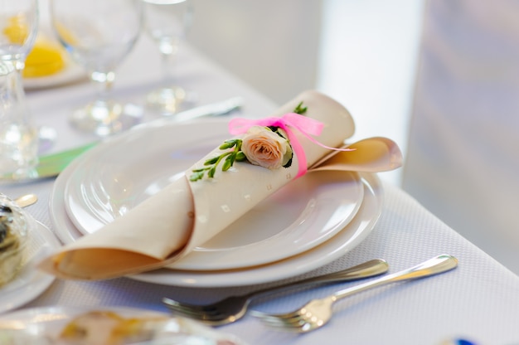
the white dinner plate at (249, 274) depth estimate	67.2 cm
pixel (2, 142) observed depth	92.2 cm
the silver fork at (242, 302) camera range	67.5 cm
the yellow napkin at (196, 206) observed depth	70.7 cm
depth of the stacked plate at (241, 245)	73.1 cm
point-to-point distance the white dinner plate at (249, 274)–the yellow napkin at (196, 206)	7.1 cm
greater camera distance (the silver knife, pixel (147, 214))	The silver knife
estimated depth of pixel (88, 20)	100.9 cm
